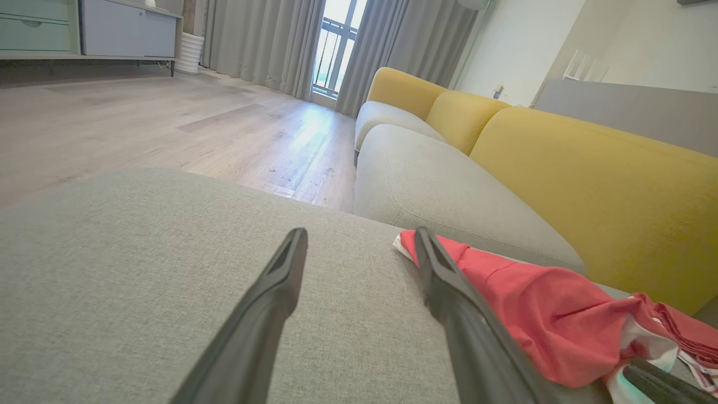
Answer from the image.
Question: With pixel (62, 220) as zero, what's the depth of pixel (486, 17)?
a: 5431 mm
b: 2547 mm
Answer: b

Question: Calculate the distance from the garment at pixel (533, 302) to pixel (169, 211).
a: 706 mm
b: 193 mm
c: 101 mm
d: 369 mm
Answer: d

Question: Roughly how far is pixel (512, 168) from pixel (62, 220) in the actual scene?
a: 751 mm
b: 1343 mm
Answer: b

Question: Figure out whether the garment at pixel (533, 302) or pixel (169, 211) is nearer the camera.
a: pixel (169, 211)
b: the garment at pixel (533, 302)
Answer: b

